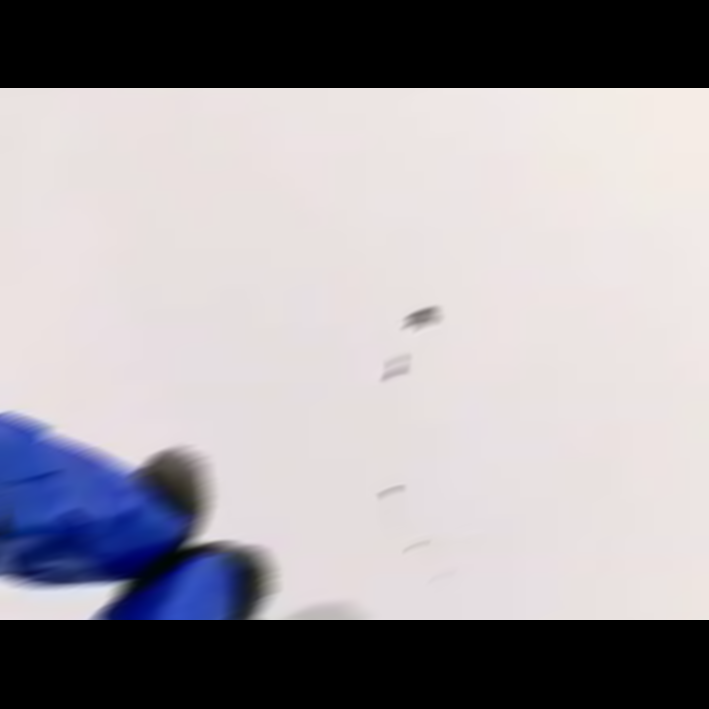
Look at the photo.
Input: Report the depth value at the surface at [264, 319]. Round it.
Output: ~18 centimeters
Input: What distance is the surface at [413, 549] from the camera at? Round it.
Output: ~14 centimeters
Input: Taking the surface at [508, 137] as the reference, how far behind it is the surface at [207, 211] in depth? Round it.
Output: ~4 centimeters
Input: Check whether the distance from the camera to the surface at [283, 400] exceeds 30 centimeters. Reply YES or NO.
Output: NO
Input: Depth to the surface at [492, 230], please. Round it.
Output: ~16 centimeters
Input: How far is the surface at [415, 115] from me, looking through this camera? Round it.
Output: ~18 centimeters
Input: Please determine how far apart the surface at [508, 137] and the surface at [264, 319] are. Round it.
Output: ~5 centimeters
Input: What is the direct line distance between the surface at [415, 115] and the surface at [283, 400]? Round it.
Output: ~5 centimeters
